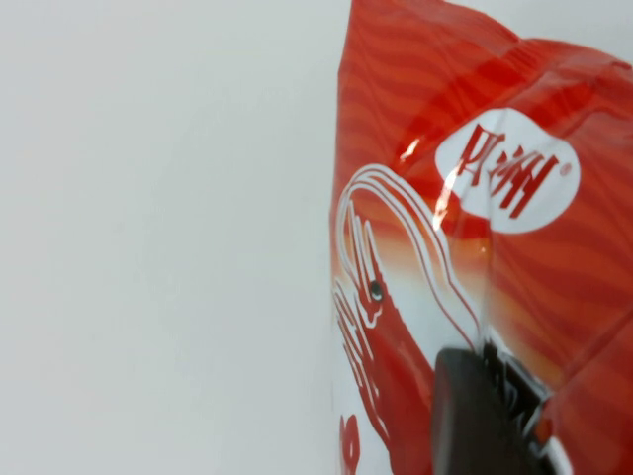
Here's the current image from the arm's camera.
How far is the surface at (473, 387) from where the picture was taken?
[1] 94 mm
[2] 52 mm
1
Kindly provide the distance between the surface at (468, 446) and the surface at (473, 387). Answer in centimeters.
1.7 cm
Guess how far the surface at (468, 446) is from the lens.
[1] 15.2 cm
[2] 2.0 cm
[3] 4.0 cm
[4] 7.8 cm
4
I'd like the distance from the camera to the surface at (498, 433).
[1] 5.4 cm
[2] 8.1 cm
2
